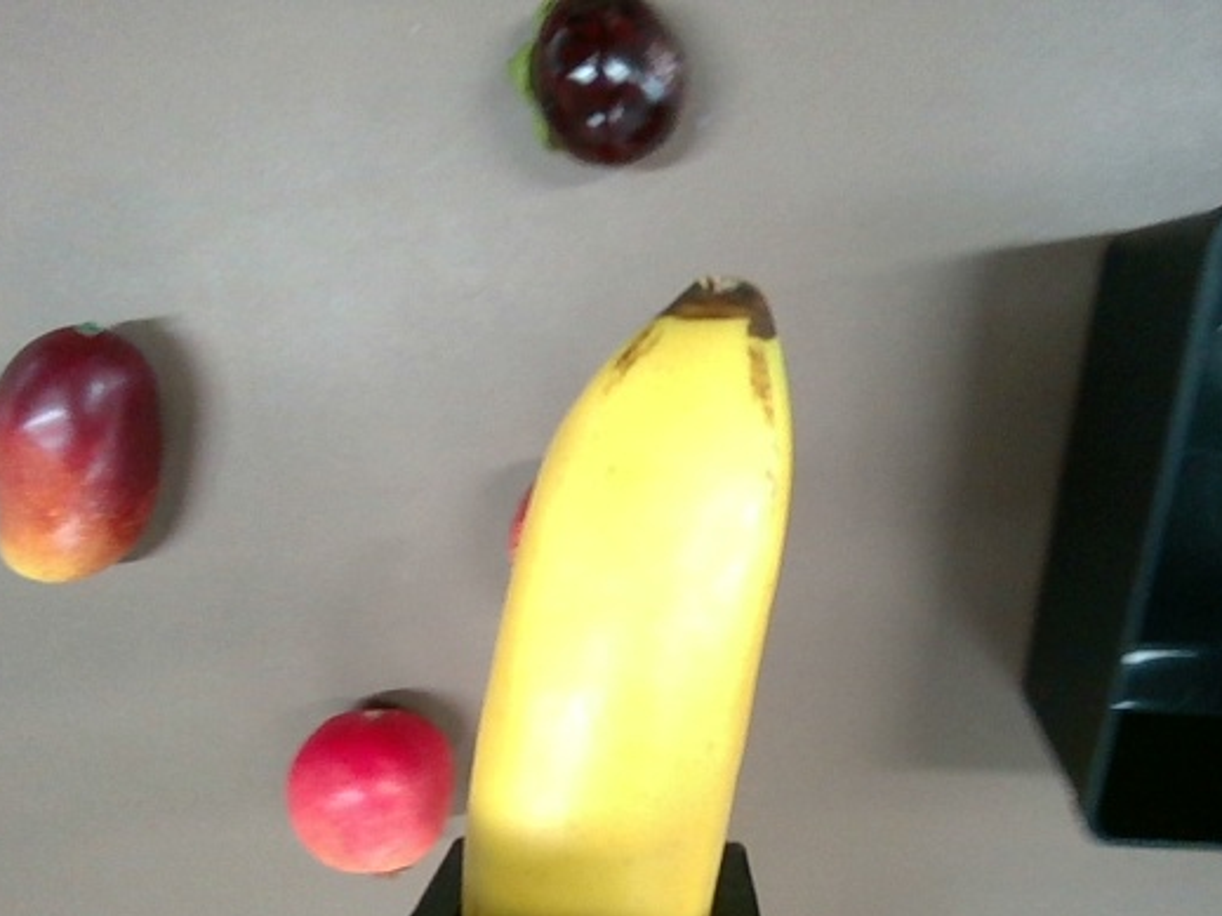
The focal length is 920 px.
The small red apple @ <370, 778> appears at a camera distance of 41 centimetres.
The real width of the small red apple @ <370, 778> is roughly 7 centimetres.
